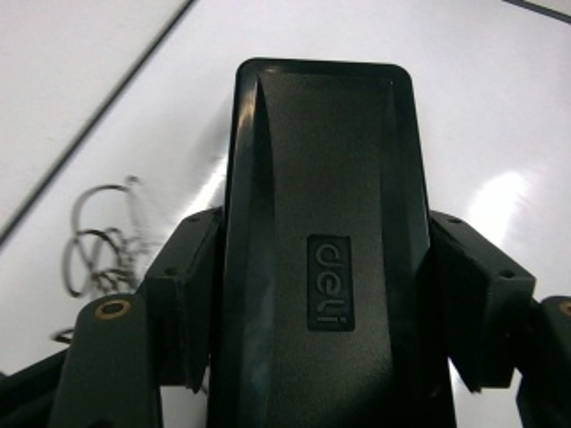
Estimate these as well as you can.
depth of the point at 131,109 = 13.8 centimeters
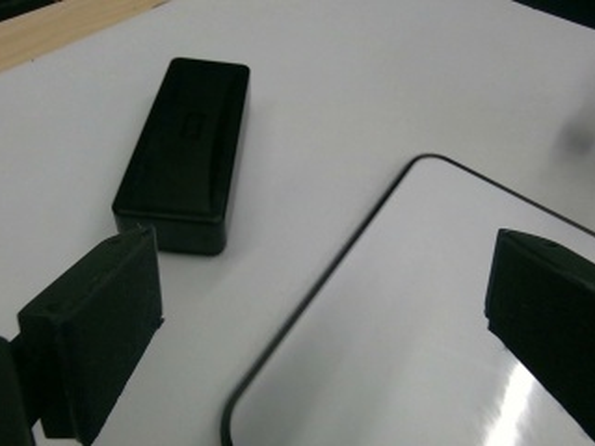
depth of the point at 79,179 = 21.7 centimeters
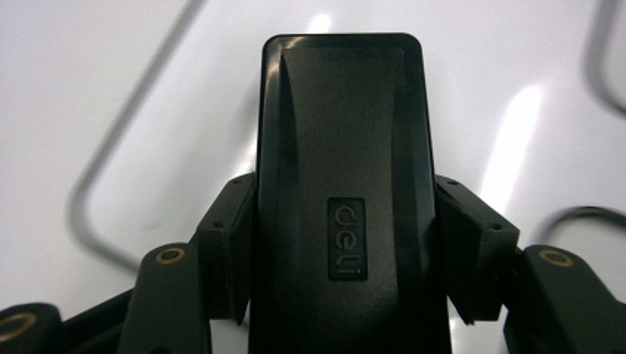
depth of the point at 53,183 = 13.1 centimeters
